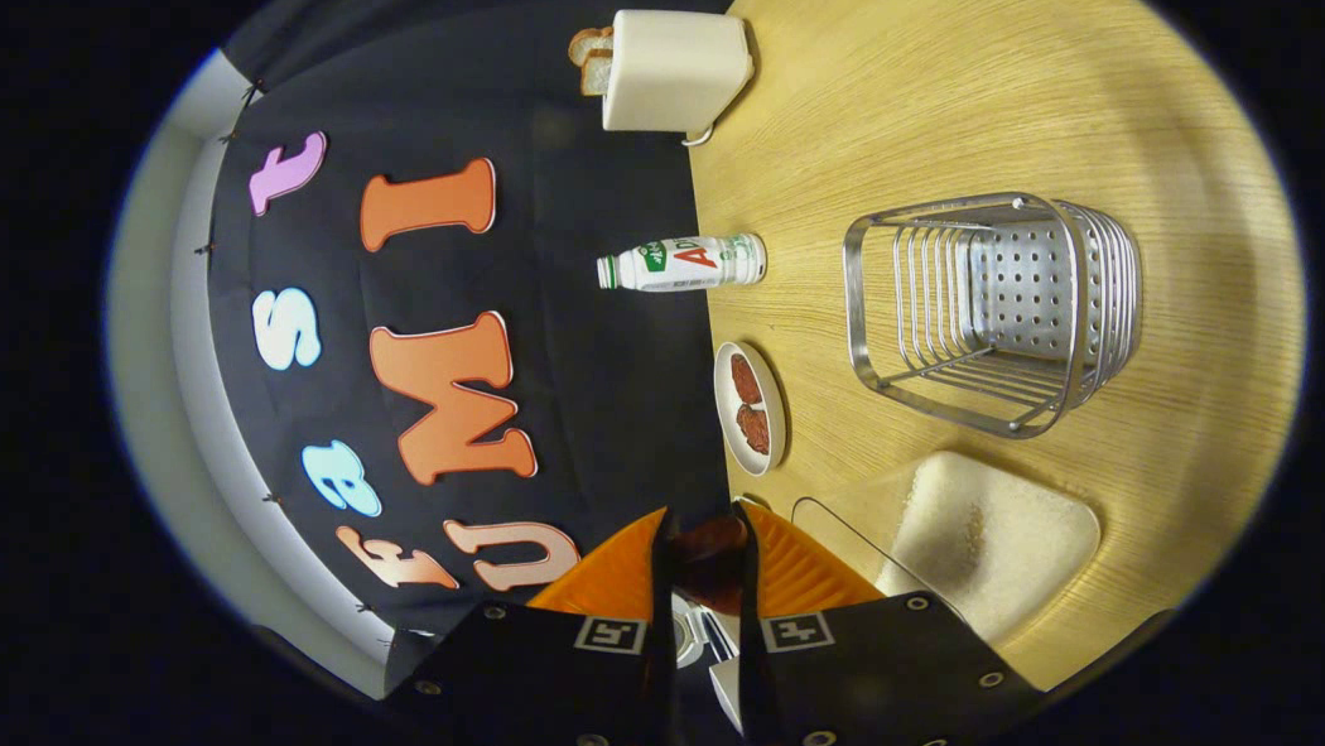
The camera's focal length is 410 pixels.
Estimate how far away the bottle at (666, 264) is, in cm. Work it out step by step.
True span ≈ 17.4 cm
Endpoints: (597, 269), (765, 257)
Span in pixels = √((765 − 597)² + (269 − 257)²) = 168 px
Depth = focal length × true span / span in pixels = 410 × 17.4 / 168 = 42.5 cm
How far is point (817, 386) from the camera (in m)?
0.39
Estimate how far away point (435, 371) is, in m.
0.66
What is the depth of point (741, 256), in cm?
40.8
